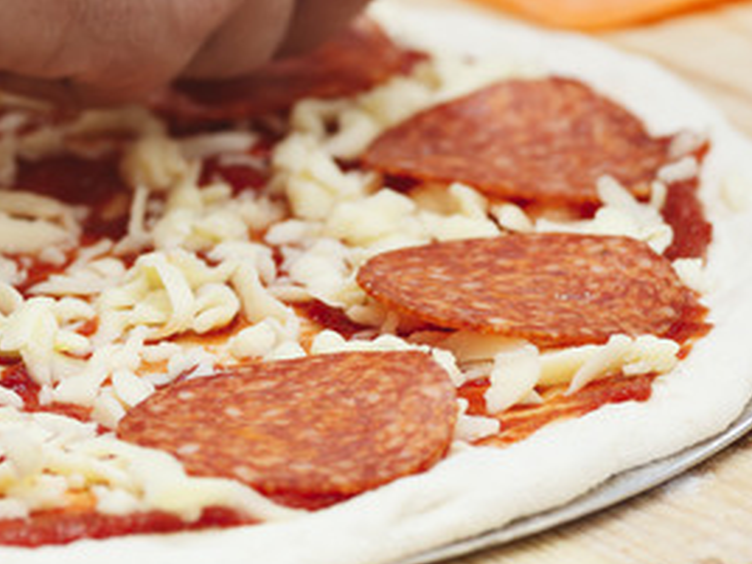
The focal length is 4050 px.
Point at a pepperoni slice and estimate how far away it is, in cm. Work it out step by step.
Location: (307, 422)
Edges: (119, 430), (455, 416)
Span in the image = √((455 - 119)² + (430 - 416)²) = 336 px
True span ≈ 5.5 cm
Depth = focal length · true span / span in the image = 4050 · 5.5 / 336 = 66.3 cm
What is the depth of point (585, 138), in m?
0.77
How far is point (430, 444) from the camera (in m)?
0.65
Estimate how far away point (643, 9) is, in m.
0.88
